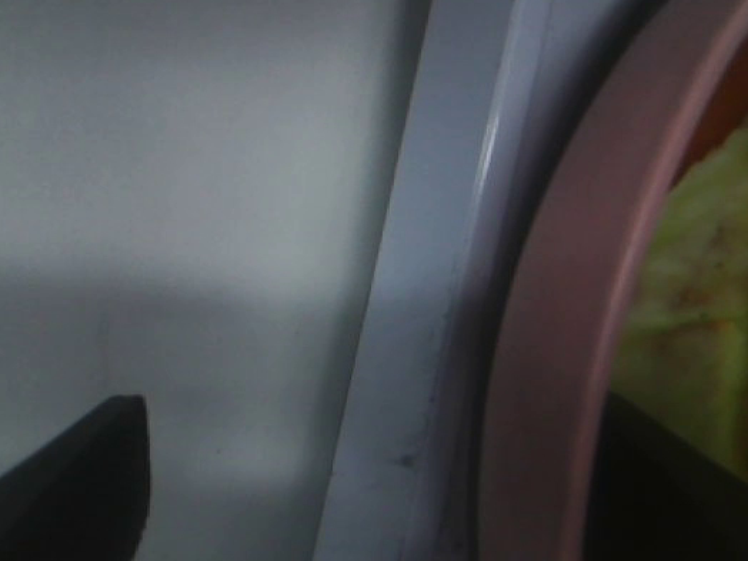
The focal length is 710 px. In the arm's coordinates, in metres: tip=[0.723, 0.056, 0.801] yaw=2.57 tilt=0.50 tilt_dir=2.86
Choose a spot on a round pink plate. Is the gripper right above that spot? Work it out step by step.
Round pink plate: at (553, 376)
Going straight down, the gripper lands at: (254, 353)
Gap right in the image ≈ 0.010 m
Gap up in the image ≈ 0.022 m, after correcting for the viewing angle (in raw pixels, the point is below the landing spot)
Image right, in the arm's axes = (cos(yaw), sin(yaw)) = (cos(2.57), sin(2.57)) = (-0.841, 0.541)
Image up, in the arm's axes = (-sin(yaw), cos(yaw)) = (-0.541, -0.841)
Move = gap right * image right + gap up * image up = 0.010 * (-0.841, 0.541) + 0.022 * (-0.541, -0.841) = (-0.020, -0.013) m
Goal = tip + move = (0.723, 0.056) + (-0.020, -0.013) = (0.703, 0.043) m
Distance to move = sqrt((-0.020)^2 + (-0.013)^2) = 0.024 m
Lined up (within 0.02 m)? 0.024 >= 0.02, so no
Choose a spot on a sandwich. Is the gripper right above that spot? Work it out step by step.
Sandwich: at (731, 290)
Going straight down, the gripper lands at: (254, 353)
Gap right in the image ≈ 0.051 m
Gap up in the image ≈ 0.027 m
Image right, in the arm's axes = (cos(yaw), sin(yaw)) = (cos(2.57), sin(2.57)) = (-0.841, 0.541)
Image up, in the arm's axes = (-sin(yaw), cos(yaw)) = (-0.541, -0.841)
Move = gap right * image right + gap up * image up = 0.051 * (-0.841, 0.541) + 0.027 * (-0.541, -0.841) = (-0.057, 0.005) m
Goal = tip + move = (0.723, 0.056) + (-0.057, 0.005) = (0.666, 0.061) m
Distance to move = sqrt((-0.057)^2 + 0.005^2) = 0.057 m
Lined up (within 0.02 m)? 0.057 >= 0.02, so no
